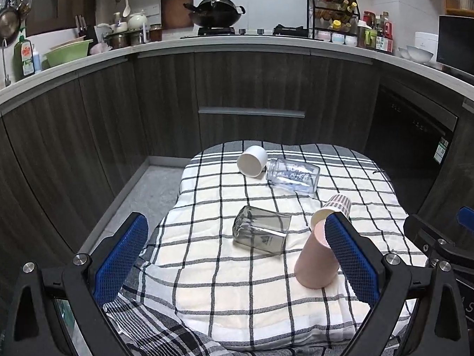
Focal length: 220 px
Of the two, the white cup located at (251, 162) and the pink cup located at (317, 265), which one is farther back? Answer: The white cup
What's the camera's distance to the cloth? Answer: Approx. 0.283 m
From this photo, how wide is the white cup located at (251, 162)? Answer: Approx. 0.065 m
